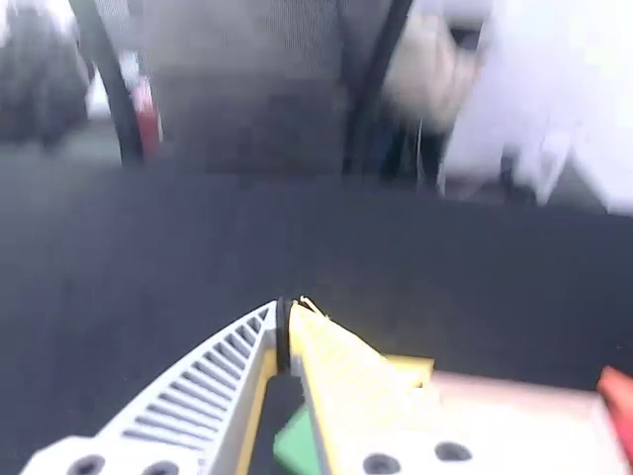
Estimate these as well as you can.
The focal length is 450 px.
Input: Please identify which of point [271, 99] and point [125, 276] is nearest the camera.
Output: Point [125, 276].
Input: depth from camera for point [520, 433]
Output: 12.2 inches.
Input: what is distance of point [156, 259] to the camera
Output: 16.9 inches.
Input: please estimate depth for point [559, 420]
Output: 12.6 inches.
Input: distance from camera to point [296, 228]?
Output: 18.9 inches.
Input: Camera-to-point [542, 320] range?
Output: 15.6 inches.
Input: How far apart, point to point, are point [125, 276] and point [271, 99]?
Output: 13.5 inches.
